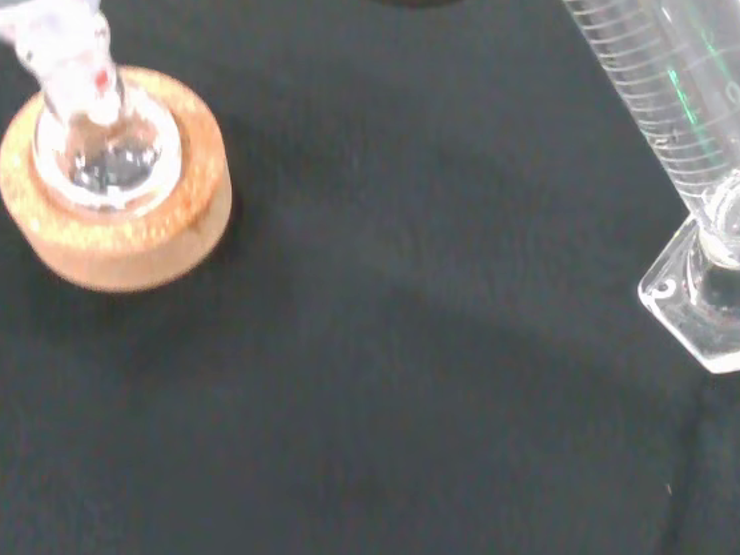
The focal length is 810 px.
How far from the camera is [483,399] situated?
301 mm

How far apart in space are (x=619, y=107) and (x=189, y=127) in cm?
19.1

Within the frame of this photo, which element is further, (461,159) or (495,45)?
(495,45)

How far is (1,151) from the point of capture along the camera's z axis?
0.300 metres

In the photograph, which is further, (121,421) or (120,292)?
(120,292)

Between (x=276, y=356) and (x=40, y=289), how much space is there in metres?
0.091

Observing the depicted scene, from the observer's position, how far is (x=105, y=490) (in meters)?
0.277

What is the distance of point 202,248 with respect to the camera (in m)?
0.311

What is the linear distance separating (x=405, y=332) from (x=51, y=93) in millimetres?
147

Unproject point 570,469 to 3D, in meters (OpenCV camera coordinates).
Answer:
(0.072, 0.069, 0.292)

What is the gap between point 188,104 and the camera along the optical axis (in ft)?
1.016

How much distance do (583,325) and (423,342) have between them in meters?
0.064

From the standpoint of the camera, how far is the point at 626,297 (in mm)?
325

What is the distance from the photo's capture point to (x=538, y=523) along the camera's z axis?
11.12 inches

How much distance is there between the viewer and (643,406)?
0.999 ft

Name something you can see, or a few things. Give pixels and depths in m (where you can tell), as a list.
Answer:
- flask [100,164]: 0.278 m
- cylinder [695,111]

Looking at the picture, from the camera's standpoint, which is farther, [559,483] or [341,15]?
[341,15]

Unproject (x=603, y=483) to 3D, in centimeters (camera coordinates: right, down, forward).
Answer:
(8.4, 7.4, 29.1)
